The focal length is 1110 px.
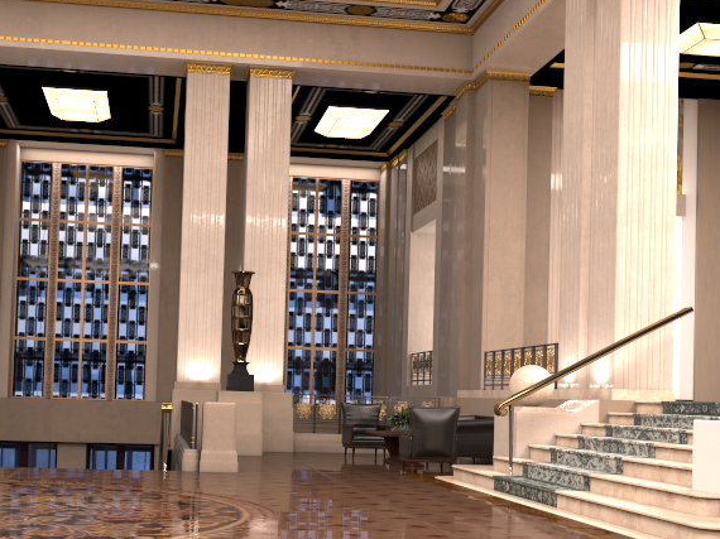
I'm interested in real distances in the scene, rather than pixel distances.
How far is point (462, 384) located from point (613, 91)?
7.08 metres

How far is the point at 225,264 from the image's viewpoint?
25.0 metres

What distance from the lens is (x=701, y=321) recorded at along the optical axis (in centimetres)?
1968

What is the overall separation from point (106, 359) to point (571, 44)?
14.3m

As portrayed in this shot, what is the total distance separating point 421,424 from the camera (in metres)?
13.6

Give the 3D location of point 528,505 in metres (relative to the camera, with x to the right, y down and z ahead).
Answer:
(1.48, 2.07, 9.70)

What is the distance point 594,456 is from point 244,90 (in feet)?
38.5

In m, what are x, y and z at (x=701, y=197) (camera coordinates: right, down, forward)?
(5.97, -1.24, 19.93)

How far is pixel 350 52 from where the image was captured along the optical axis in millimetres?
18878

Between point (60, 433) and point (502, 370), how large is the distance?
11.0 meters

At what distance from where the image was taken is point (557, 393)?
46.1 ft

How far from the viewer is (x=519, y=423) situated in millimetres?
12189

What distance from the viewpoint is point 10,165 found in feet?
80.1

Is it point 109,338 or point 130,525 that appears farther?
point 109,338

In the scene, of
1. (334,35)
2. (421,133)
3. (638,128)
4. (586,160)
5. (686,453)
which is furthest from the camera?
(421,133)

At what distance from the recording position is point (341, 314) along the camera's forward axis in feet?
85.2

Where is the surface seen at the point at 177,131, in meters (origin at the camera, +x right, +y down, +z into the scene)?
(-3.84, -2.88, 23.55)

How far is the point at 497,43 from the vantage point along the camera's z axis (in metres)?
17.9

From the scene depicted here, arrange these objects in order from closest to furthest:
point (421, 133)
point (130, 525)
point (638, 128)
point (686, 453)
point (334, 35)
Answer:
1. point (130, 525)
2. point (686, 453)
3. point (638, 128)
4. point (334, 35)
5. point (421, 133)

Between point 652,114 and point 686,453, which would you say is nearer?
point 686,453

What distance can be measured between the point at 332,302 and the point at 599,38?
13396 millimetres

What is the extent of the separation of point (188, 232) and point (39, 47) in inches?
148

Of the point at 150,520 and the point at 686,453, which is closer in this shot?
the point at 150,520
